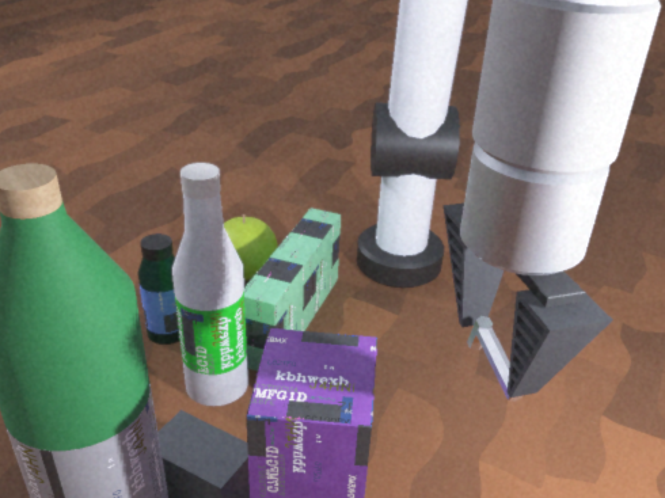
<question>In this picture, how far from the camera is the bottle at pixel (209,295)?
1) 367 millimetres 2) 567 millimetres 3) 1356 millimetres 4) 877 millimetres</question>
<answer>2</answer>
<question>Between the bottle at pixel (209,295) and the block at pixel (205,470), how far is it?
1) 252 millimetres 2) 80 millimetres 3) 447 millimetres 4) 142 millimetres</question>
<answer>4</answer>
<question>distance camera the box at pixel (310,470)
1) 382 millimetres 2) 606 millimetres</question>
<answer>1</answer>
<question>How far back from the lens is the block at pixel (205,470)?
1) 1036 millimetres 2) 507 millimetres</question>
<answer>2</answer>
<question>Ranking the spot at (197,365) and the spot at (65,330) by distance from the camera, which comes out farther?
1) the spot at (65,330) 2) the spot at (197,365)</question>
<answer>2</answer>
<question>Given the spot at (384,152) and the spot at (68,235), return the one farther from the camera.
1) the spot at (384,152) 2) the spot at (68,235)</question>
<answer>1</answer>
